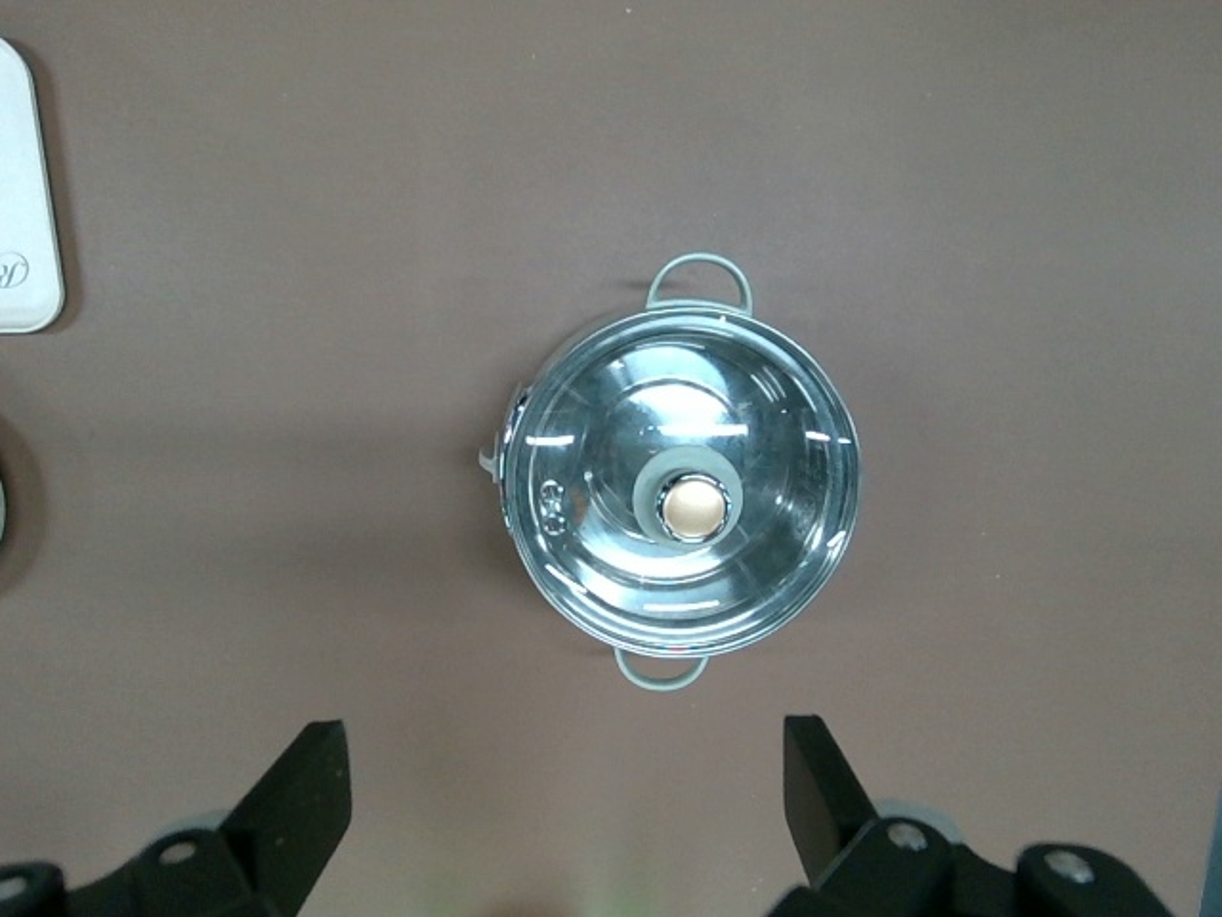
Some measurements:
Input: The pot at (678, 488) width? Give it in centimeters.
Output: 24.0
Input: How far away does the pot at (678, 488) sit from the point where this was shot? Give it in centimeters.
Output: 45.1
